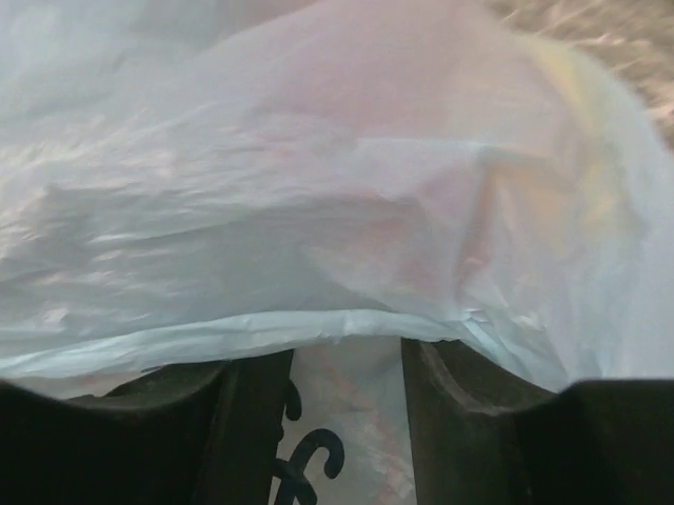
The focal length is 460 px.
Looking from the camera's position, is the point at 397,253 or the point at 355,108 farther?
the point at 355,108

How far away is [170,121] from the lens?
0.671 ft

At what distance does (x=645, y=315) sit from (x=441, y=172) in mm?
125

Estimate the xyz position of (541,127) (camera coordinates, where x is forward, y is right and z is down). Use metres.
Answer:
(0.230, 0.106, -0.065)

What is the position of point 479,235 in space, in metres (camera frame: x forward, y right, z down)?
(0.197, 0.063, -0.008)

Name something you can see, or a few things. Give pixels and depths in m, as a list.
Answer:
- fake fruits (394, 95): 0.208 m

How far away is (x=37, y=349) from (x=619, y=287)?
24.9cm

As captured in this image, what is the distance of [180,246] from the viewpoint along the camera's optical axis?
6.60 inches

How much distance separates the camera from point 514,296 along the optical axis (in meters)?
0.196

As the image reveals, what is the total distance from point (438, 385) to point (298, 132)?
140 millimetres

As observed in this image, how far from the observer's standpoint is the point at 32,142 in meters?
0.218

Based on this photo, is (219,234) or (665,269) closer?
(219,234)

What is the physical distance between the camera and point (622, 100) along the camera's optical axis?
0.809ft

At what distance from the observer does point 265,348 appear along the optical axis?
4.34 inches

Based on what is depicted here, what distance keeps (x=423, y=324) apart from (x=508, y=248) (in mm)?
106

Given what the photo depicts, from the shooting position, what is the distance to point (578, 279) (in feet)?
0.706

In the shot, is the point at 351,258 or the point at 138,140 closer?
the point at 351,258

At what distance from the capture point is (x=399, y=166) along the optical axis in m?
0.188
